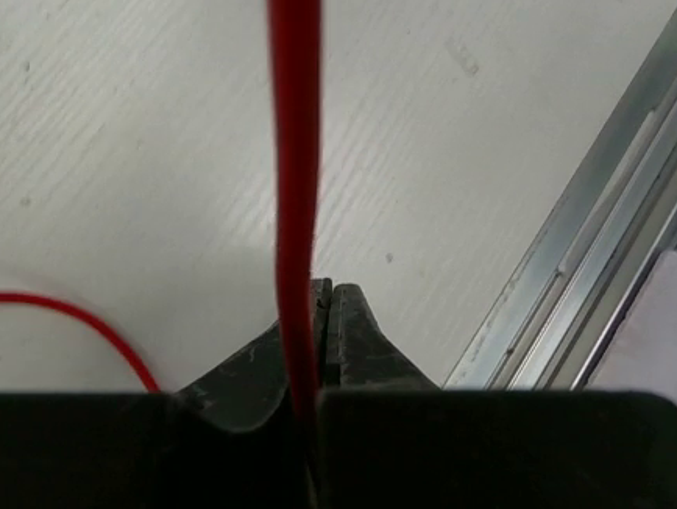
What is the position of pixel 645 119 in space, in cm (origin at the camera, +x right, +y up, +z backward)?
(11.3, 5.0, -22.0)

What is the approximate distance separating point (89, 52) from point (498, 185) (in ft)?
0.422

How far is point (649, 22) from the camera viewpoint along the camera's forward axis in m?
0.213

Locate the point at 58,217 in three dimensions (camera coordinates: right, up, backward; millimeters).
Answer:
(-73, 10, -161)

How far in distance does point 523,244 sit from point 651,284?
0.190 ft

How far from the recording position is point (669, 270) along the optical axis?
0.739 ft

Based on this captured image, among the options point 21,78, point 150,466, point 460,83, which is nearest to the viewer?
point 150,466

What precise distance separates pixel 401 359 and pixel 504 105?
13.0 centimetres

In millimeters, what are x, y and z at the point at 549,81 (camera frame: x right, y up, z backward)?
(72, 59, -203)

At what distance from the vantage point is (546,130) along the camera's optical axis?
0.672ft

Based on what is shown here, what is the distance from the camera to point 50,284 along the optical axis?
16.3 centimetres

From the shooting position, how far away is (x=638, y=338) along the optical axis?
0.735 ft

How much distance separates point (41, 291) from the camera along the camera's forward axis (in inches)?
6.38

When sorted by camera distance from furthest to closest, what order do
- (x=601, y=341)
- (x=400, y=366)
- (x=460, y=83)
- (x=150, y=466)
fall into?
(x=601, y=341) → (x=460, y=83) → (x=400, y=366) → (x=150, y=466)

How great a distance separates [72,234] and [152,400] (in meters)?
0.140

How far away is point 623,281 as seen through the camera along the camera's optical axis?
22.4 cm

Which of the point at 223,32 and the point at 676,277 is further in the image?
the point at 676,277

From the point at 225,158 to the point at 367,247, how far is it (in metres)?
0.050

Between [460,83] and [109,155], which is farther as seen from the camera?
[460,83]

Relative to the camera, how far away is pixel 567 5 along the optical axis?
0.663 ft

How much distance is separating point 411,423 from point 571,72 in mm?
202

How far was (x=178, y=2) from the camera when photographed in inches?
6.46
